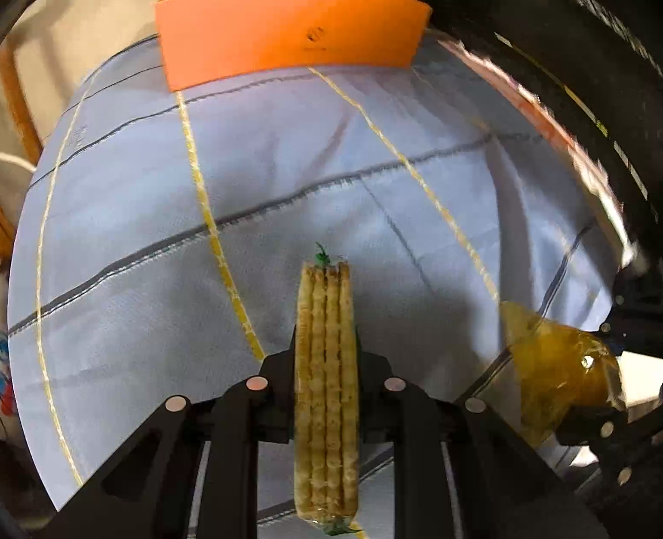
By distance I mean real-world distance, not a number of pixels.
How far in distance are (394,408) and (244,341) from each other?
0.08 m

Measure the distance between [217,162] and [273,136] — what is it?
4.3 centimetres

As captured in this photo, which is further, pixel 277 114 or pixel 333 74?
pixel 333 74

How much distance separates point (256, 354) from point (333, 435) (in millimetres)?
61

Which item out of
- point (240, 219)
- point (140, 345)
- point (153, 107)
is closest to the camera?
point (140, 345)

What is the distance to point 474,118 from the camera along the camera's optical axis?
9.58 inches

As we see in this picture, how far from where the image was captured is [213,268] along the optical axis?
130 mm

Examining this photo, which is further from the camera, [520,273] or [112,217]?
[520,273]

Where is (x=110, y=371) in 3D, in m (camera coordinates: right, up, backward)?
(-0.116, -0.053, -0.095)

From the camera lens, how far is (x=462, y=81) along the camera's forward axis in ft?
1.10

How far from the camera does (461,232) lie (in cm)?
16.6

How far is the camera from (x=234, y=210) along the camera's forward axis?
0.470ft

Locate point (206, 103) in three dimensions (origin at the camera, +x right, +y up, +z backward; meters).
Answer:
(-0.104, 0.139, -0.172)

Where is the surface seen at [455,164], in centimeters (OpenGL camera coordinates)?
(10.2, 8.5, -18.9)

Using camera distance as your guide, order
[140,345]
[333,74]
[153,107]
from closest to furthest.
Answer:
1. [140,345]
2. [153,107]
3. [333,74]

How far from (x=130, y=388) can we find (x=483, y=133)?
363 millimetres

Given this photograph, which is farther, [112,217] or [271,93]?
[271,93]

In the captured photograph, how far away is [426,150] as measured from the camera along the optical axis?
0.612 ft

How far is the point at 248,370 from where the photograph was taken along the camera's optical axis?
0.372ft

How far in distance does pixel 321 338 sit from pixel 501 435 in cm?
6.8

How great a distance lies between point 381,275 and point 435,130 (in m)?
0.15

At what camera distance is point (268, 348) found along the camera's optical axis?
120mm

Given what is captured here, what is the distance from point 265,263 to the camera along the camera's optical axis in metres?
0.14
